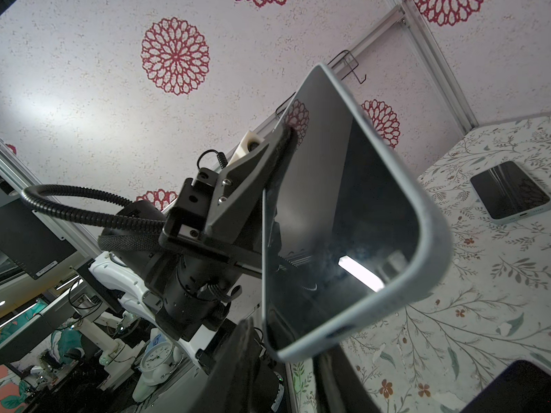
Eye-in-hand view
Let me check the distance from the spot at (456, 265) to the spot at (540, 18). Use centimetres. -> around 48.0 centimetres
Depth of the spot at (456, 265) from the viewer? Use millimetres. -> around 351 millimetres
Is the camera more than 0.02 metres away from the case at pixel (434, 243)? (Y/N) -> Y
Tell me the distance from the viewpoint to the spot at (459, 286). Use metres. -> around 0.324 metres
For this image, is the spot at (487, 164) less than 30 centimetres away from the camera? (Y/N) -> N
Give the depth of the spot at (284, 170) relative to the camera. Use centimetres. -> around 13.6 centimetres
